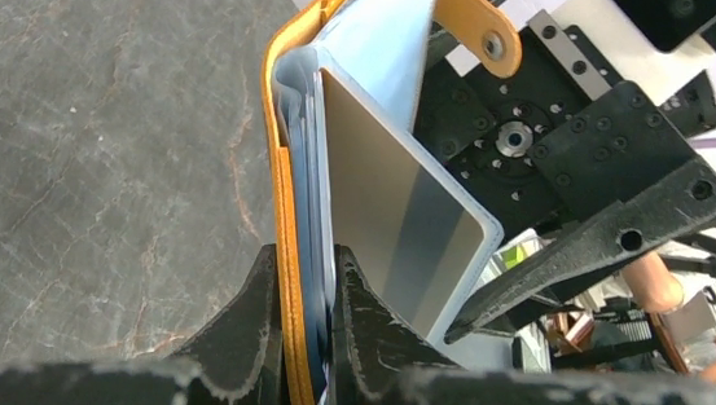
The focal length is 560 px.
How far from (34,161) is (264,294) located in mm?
259

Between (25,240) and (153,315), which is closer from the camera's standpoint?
(25,240)

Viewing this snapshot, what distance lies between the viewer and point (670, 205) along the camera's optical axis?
0.693ft

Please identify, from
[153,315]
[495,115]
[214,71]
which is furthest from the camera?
[214,71]

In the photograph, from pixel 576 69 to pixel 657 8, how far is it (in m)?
0.04

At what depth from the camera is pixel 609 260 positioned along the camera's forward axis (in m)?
0.21

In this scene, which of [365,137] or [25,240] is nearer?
[365,137]

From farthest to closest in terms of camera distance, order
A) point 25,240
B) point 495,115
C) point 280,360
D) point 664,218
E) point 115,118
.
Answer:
point 115,118 > point 25,240 > point 495,115 > point 664,218 > point 280,360

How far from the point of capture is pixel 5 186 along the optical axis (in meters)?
0.28

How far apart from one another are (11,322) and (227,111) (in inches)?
10.25

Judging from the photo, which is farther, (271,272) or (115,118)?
(115,118)

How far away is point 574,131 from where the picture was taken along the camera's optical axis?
232 mm

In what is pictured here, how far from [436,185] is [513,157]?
11.3 centimetres

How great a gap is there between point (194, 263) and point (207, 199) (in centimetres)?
5.5

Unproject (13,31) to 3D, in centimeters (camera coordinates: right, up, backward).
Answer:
(-20.7, 10.3, -31.7)

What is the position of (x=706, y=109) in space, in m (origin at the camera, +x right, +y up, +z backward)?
(0.170, 0.046, -0.285)

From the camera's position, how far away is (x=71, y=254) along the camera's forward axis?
301 mm

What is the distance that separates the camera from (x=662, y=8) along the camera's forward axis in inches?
8.93

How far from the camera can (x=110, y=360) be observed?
0.30 metres

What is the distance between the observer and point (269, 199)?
481mm

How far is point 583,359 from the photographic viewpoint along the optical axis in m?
3.24

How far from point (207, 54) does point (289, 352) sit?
1.439 feet

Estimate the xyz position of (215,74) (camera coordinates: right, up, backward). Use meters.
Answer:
(-0.126, 0.113, -0.480)
